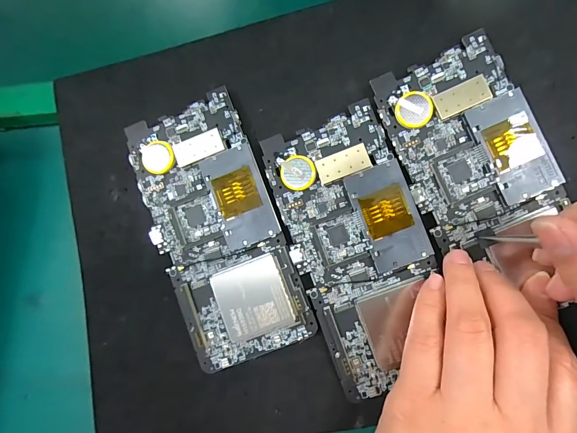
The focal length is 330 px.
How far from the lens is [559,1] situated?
16.9 cm

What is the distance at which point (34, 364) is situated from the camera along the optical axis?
24.6 cm

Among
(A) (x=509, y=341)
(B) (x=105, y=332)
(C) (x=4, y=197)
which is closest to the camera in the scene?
(A) (x=509, y=341)

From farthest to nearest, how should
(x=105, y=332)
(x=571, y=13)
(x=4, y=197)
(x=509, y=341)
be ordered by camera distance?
(x=4, y=197)
(x=105, y=332)
(x=571, y=13)
(x=509, y=341)

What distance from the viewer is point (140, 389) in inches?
8.32

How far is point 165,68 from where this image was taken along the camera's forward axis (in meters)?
0.22

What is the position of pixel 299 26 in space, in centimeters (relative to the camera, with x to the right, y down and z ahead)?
(0.7, -11.6, 20.3)

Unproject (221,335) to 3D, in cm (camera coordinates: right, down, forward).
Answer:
(-3.8, 6.9, 19.9)

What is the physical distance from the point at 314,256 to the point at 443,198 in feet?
0.26

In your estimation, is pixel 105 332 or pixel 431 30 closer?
pixel 431 30

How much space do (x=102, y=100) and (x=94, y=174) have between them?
48 mm

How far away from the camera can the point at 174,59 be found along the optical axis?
0.22 m

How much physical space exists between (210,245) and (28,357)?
159 mm

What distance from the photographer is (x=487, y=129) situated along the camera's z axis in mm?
172

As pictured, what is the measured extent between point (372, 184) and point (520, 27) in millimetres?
119

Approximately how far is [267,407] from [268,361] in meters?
0.03

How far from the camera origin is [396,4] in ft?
0.63

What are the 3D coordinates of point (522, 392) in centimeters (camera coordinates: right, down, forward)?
(9.0, 6.8, 12.0)

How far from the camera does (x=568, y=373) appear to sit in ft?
0.44

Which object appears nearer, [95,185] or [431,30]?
[431,30]

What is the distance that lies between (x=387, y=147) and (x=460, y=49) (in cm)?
6.7

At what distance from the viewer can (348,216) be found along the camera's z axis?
0.19m

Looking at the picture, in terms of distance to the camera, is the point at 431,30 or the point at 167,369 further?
the point at 167,369
